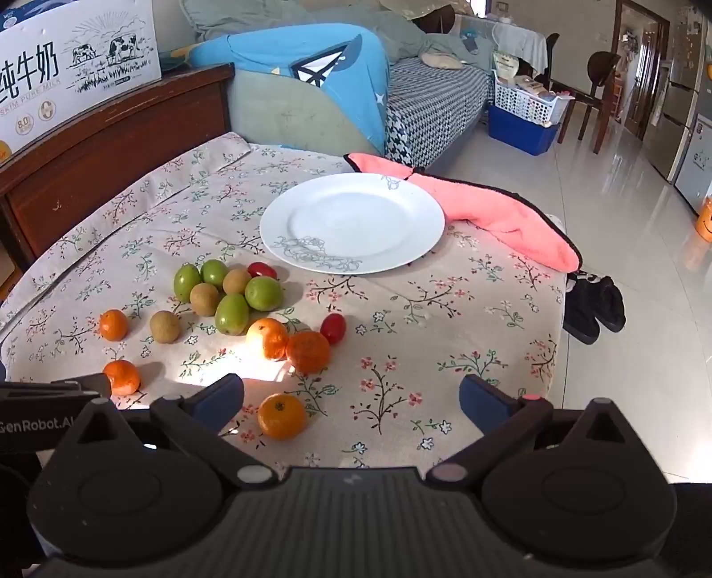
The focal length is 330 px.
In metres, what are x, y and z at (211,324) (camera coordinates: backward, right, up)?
(-0.272, -0.122, -0.022)

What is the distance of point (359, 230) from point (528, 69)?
2.396 m

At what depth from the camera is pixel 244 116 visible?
21.91 inches

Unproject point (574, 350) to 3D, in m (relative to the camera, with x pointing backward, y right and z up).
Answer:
(-0.630, 0.512, -0.116)

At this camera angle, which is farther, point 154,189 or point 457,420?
point 154,189

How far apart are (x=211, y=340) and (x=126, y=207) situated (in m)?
0.300

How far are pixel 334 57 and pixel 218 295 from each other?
40.9cm

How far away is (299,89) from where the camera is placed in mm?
477

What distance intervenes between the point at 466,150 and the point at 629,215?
34.54 inches

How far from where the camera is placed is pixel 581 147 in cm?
175.1

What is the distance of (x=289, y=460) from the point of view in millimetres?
197

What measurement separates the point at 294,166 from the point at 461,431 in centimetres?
45.9

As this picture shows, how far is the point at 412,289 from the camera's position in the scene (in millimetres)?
303

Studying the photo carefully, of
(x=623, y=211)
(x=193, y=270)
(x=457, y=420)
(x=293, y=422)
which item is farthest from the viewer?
(x=623, y=211)

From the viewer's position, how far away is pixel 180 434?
0.219ft

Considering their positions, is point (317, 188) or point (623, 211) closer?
point (317, 188)

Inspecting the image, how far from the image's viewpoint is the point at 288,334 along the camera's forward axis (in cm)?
24.2

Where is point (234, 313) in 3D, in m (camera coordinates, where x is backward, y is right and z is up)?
(-0.253, -0.092, -0.011)

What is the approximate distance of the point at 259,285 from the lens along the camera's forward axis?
0.264 metres

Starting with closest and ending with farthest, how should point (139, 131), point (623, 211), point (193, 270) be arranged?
point (193, 270)
point (139, 131)
point (623, 211)

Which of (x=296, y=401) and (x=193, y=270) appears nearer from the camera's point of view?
(x=296, y=401)

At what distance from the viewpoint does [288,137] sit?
0.553 meters

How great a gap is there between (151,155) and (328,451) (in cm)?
51.1
